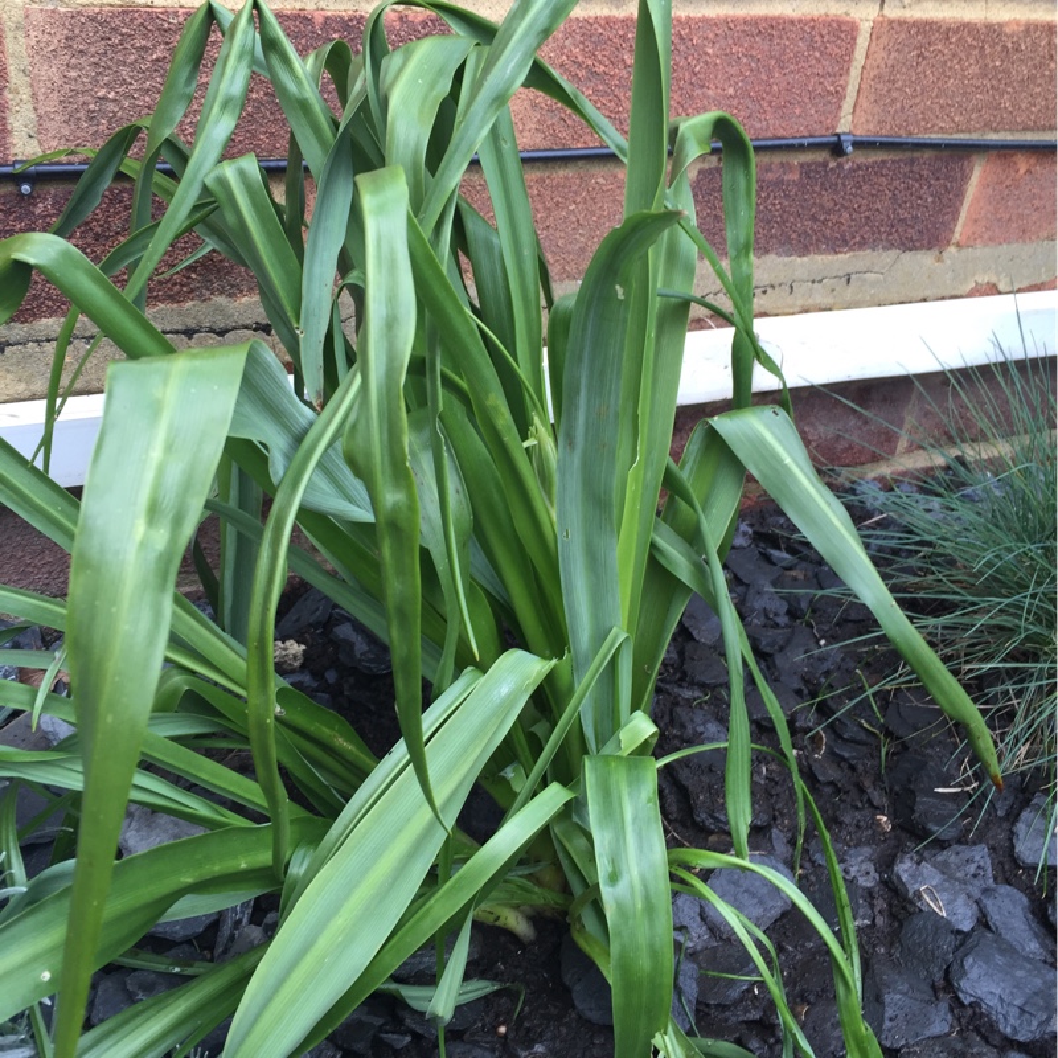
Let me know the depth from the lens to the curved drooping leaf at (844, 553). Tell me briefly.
It's 0.588 m away.
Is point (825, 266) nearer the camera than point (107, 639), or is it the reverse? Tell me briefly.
Looks like point (107, 639).
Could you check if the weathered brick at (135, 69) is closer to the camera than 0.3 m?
no
